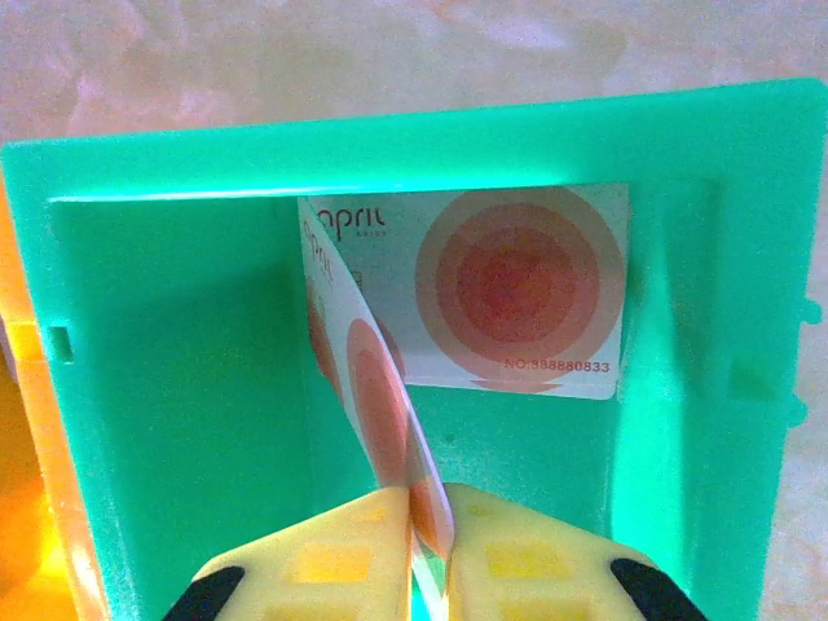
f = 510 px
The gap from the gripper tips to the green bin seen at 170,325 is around 0.067 meters.
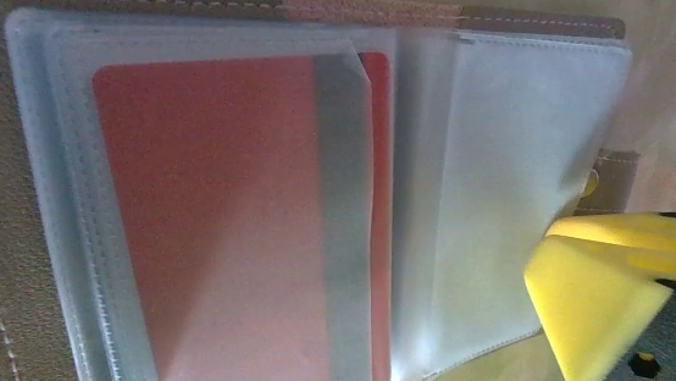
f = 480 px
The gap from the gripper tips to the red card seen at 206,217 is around 0.045 meters.
